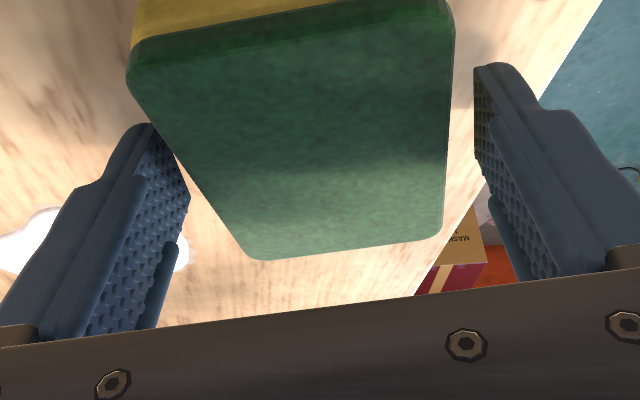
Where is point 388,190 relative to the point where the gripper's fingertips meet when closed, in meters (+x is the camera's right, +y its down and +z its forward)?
(0.019, 0.016, -0.010)

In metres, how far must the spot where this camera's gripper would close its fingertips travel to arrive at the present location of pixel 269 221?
0.029

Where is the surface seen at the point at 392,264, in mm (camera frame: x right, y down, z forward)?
(37, 33, 268)

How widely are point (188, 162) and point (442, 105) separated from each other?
0.197ft

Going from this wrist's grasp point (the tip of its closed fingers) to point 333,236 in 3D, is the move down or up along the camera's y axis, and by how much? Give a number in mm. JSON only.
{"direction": "down", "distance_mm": 30}

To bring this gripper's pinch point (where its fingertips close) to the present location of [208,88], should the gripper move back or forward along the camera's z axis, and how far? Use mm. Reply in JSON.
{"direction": "back", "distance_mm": 48}

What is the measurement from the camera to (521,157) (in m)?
0.104

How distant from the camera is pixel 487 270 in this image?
7.761 ft

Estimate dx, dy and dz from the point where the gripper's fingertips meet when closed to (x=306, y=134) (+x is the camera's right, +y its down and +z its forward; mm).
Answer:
(-3, 3, -33)

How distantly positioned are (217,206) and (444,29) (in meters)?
0.077

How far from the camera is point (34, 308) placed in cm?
9.3

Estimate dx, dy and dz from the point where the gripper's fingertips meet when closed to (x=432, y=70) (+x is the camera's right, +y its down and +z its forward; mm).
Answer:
(22, -7, -48)

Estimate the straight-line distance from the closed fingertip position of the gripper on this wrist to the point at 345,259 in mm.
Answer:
117

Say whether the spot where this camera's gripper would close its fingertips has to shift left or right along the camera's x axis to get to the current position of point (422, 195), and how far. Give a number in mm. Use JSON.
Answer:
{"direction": "right", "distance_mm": 28}

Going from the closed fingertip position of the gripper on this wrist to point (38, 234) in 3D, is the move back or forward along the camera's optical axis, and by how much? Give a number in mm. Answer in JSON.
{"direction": "forward", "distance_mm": 59}

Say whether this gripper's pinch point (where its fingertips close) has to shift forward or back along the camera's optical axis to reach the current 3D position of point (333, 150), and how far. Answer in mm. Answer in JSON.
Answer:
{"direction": "back", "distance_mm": 27}

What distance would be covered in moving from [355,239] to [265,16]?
86mm

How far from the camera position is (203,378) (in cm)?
6.3

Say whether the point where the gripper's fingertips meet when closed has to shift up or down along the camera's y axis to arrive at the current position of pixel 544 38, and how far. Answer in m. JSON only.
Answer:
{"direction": "up", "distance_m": 0.025}

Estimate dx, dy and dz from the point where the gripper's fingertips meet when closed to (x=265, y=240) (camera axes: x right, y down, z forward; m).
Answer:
(-0.017, 0.031, 0.011)
